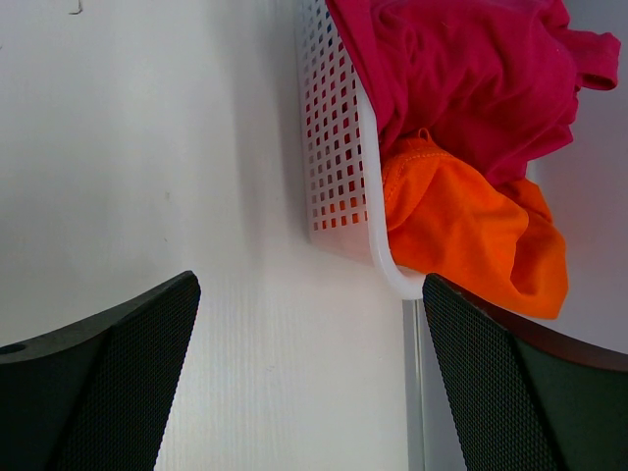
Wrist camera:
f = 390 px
Question: How far is the perforated plastic tub at (340,147) displaced sideways from the gripper fingers (inches)? Leave out the unit. Positive means left.
Answer: -0.8

Question: How far is the perforated plastic tub at (340,147) beyond where the jaws currently end, along the gripper axis (inches)? Leave out the unit.
Answer: 4.9

